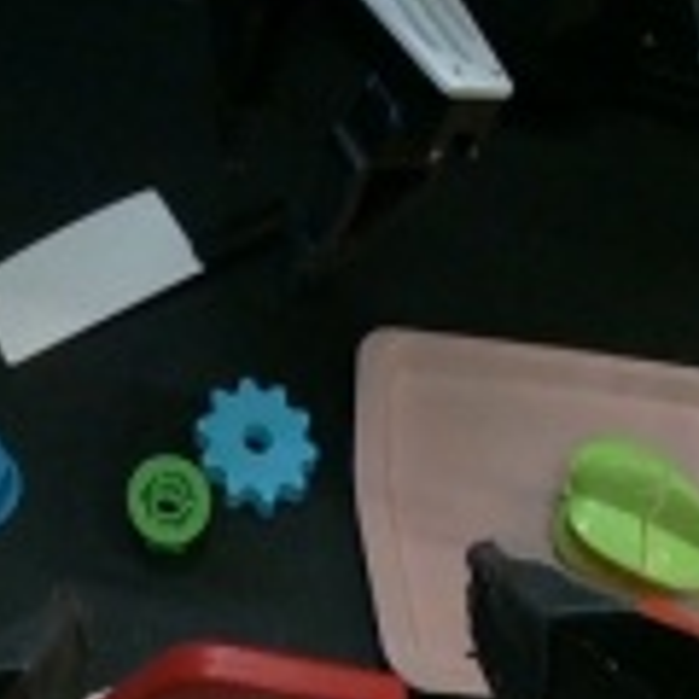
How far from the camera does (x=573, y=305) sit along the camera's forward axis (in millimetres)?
506

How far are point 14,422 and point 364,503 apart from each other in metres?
0.158

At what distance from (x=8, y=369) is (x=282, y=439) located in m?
0.130

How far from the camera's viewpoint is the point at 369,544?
0.386m

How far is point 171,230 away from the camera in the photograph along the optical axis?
0.482 m

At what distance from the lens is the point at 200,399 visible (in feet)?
1.393

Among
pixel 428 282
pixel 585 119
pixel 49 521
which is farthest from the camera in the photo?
pixel 585 119

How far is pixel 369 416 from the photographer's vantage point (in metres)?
0.426

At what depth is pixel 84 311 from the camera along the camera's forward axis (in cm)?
44.1

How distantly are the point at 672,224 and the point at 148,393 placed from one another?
32.3 centimetres

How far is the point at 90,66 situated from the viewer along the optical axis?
54.7 centimetres

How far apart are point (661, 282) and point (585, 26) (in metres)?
0.150

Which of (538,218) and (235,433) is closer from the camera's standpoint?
(235,433)

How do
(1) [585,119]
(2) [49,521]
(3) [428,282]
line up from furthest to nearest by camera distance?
(1) [585,119], (3) [428,282], (2) [49,521]

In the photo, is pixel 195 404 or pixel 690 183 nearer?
pixel 195 404

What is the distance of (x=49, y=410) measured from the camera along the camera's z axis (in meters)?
0.405

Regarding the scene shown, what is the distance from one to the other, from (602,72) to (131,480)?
0.370 meters

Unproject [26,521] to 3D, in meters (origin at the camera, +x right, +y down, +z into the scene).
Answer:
(-0.136, 0.054, 0.372)

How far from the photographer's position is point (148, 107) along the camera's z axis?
0.538 meters

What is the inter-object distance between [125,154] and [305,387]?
0.159m

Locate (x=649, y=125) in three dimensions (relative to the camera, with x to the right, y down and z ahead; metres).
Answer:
(0.189, -0.106, 0.612)

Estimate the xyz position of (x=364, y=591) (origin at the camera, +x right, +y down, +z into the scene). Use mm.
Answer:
(6, 77, 385)

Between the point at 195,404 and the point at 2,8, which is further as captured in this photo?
the point at 2,8
